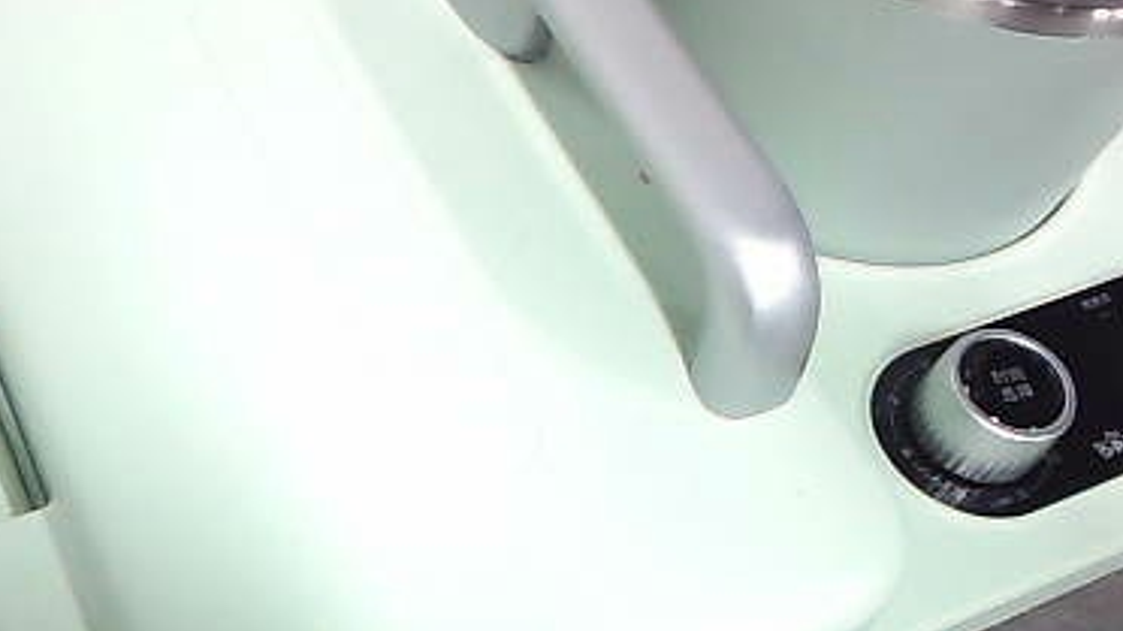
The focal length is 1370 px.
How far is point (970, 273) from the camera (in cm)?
37.6
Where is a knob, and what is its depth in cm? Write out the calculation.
Pixel: (997, 393)
Endpoints: (938, 460), (1047, 351)
Size in the image = sqrt((1047 - 938)^2 + (460 - 351)^2) = 154 px
True size ≈ 3.9 cm
Depth = focal length * true size / size in the image = 1370 * 3.9 / 154 = 34.7 cm
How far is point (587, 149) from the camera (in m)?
0.317
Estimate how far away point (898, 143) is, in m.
0.334
